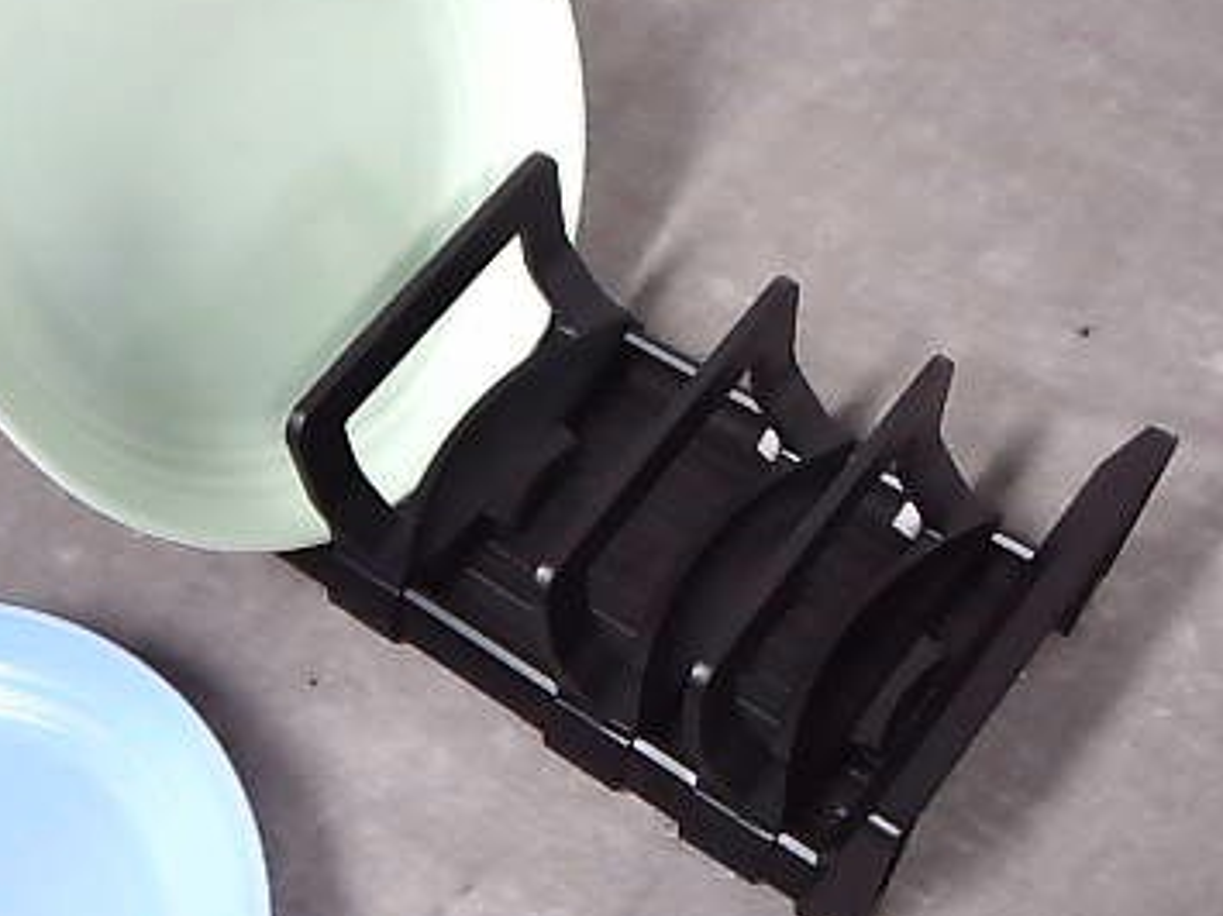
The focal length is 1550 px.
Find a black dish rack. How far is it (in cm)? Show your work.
Position in the image: (756, 611)
Opposite edges: (409, 284), (1004, 689)
Span in the image = sqrt((1004 - 409)^2 + (689 - 284)^2) = 720 px
Actual span: about 17.1 cm
Distance = focal length * actual span / span in the image = 1550 * 17.1 / 720 = 36.8 cm
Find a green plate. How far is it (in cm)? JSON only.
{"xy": [215, 60], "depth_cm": 39.1}
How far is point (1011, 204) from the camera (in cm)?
47.7
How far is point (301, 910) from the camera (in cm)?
39.5
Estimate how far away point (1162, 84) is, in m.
0.493
